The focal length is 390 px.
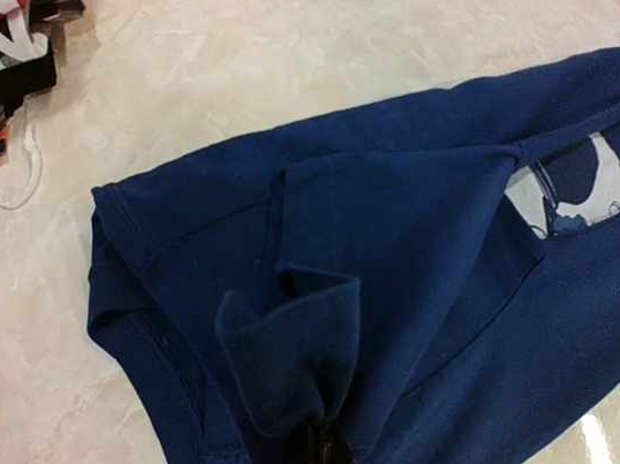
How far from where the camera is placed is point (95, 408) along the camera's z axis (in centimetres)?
17.3

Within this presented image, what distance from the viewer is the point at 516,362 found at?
0.187 m

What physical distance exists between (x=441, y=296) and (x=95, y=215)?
0.185 metres

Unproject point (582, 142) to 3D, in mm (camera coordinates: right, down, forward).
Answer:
(200, -66, 235)

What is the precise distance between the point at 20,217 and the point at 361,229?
0.665ft

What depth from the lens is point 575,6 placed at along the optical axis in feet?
0.940

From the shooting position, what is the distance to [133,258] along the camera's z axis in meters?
0.179

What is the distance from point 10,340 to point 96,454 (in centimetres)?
8.2

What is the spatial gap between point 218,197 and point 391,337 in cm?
10.6

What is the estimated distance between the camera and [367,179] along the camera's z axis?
0.642 ft

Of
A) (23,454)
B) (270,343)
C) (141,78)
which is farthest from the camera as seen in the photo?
(141,78)

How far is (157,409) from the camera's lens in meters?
0.174

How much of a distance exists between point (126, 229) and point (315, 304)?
0.404ft

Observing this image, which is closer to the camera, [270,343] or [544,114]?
[270,343]

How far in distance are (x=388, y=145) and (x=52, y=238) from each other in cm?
20.1

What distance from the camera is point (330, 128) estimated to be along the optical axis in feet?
0.700

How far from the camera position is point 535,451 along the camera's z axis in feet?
0.574

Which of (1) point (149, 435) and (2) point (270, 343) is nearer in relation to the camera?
(2) point (270, 343)

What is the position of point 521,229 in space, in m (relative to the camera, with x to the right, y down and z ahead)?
(0.121, -0.001, 0.203)

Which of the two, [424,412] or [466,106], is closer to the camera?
[424,412]

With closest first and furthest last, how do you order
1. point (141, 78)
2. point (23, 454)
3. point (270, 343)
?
1. point (270, 343)
2. point (23, 454)
3. point (141, 78)

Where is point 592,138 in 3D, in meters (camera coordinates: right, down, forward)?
(0.213, -0.071, 0.238)

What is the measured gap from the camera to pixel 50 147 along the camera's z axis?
0.684ft
